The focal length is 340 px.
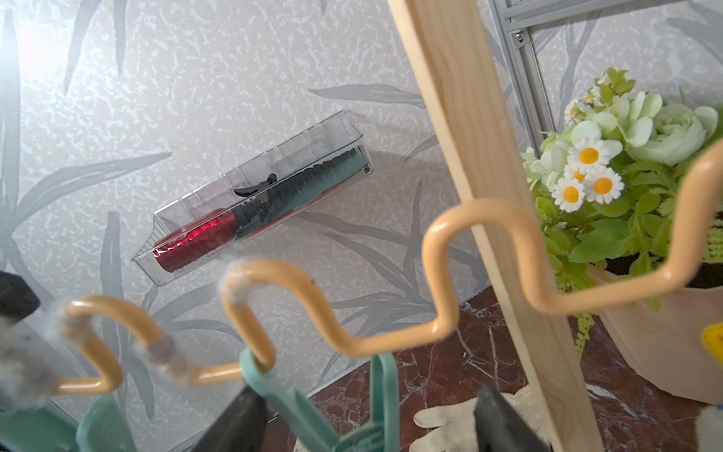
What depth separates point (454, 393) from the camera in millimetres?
513

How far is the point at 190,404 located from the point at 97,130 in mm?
508

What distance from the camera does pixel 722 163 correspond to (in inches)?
2.81

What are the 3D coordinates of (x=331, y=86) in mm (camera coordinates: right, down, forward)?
(-49, -210, 531)

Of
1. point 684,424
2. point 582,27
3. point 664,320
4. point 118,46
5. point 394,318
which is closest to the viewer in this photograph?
point 664,320

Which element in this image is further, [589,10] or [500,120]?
[589,10]

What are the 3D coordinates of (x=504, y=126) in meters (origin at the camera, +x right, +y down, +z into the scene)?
(0.050, -0.033, 0.116)

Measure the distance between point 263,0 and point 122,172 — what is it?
0.327 meters

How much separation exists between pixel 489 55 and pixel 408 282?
60.0 centimetres

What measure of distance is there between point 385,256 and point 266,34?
408 mm

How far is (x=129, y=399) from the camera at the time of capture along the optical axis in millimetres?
671

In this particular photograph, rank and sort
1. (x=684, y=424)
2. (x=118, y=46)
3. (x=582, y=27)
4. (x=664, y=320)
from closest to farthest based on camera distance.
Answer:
(x=664, y=320), (x=684, y=424), (x=582, y=27), (x=118, y=46)

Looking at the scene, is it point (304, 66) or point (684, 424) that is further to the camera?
point (304, 66)

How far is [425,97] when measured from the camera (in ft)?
0.379

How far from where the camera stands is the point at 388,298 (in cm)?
68.9

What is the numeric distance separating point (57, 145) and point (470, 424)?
2.280 ft

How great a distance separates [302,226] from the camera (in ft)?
1.990

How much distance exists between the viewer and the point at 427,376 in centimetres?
55.7

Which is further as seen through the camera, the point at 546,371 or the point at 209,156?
the point at 209,156

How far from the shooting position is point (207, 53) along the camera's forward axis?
0.486m

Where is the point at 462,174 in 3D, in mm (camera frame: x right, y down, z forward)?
(37, -18, 121)

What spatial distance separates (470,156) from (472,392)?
473 mm

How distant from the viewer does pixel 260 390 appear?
9.2 cm
